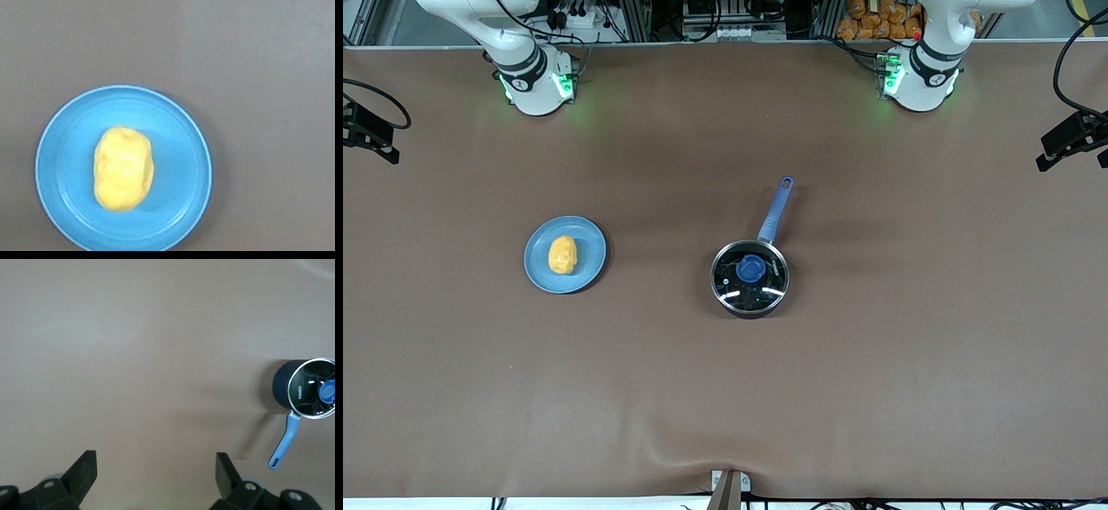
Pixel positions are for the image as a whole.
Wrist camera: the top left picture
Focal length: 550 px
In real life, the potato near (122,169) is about 9.2 centimetres long.
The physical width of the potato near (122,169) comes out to 6.4 centimetres.
